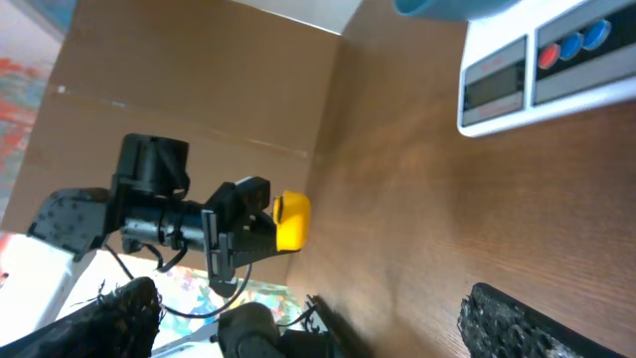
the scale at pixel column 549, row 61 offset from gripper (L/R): right: 153 millimeters
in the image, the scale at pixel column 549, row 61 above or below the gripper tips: above
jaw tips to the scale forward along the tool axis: 153 millimeters
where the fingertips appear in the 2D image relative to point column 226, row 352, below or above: above
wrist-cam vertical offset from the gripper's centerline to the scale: up: 54 millimeters
